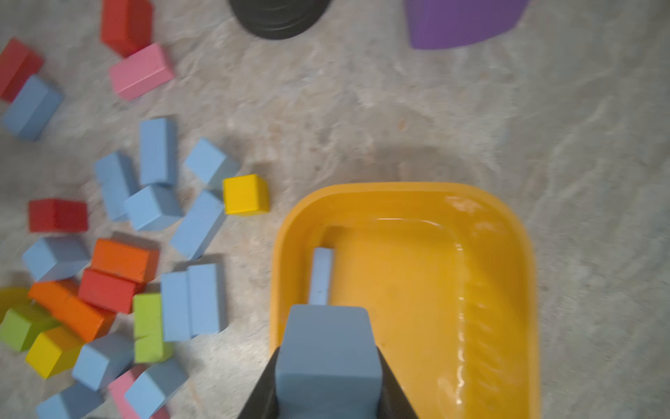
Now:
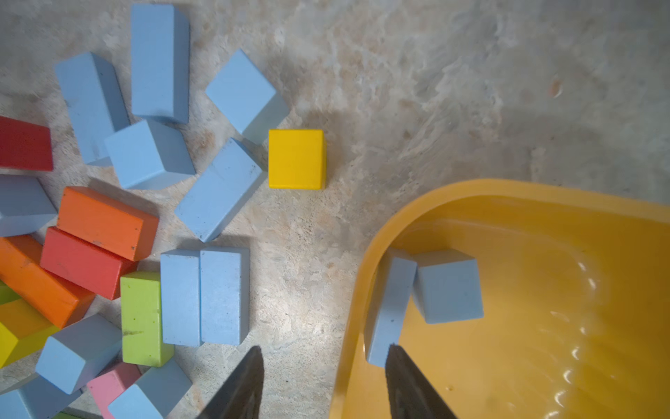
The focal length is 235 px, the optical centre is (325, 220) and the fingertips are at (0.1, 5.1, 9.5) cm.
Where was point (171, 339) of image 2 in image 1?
[170, 337]
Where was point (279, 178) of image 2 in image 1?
[233, 207]
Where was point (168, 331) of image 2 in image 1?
[167, 331]
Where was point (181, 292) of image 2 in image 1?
[175, 299]
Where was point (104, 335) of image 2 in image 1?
[122, 345]
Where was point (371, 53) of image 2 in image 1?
[287, 124]
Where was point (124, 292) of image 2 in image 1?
[136, 307]
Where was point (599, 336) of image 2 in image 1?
[469, 280]
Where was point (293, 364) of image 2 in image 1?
[263, 346]
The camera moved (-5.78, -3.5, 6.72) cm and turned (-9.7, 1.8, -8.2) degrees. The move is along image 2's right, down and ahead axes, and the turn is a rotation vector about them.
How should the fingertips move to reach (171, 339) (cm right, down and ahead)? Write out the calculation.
Match in image 1: (170, 337)
Lens distortion: small
With the camera's turn undone = (170, 337) rotated by (9.7, -1.8, 8.2) degrees = (157, 271)
Shift in y = 271 - 339 = -68 px
Pixels from centre = 271 - 220 = 51 px
Depth = (focal length * move down - pixels from centre * move ahead) / shift = (235 * (-3.5) - 51 * 6.72) / (-68) = (-822.5 - 342.72) / (-68) = -1165.22 / (-68) = 17.1 cm
Right of the camera: about -11.2 cm
Down from the camera: about 8.0 cm
Offset = (right, down, depth) - fingertips = (-11.2, 8.0, 17.1) - (0.1, 5.1, 9.5) = (-11.3, 2.9, 7.6) cm
Is that point where the fingertips would close? no
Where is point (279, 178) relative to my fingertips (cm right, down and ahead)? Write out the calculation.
Match in image 1: (233, 207)
Lens distortion: small
With the camera's turn undone = (233, 207) rotated by (9.7, -1.8, 8.2) degrees = (227, 152)
Shift in x = 227 - 279 = -52 px
Pixels from centre = 227 - 325 = -98 px
Depth = (focal length * move right - pixels from centre * move ahead) / shift = (235 * (-5.78) - (-98) * 6.72) / (-52) = (-1358.3 - (-658.56)) / (-52) = -699.74 / (-52) = 13.5 cm
Right of the camera: about -2.6 cm
Down from the camera: about -2.2 cm
Offset = (right, down, depth) - fingertips = (-2.6, -2.2, 13.5) - (0.1, 5.1, 9.5) = (-2.7, -7.3, 4.0) cm
Is that point where the fingertips would close? no
